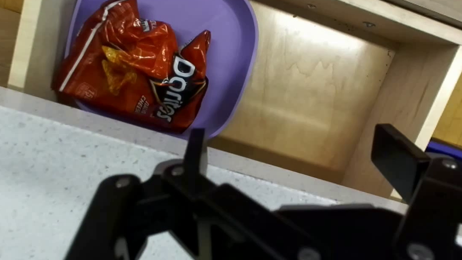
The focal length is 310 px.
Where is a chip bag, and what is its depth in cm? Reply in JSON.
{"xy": [128, 72], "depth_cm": 29.5}
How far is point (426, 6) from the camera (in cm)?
25.0
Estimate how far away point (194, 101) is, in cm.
31.5
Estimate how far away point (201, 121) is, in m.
0.345
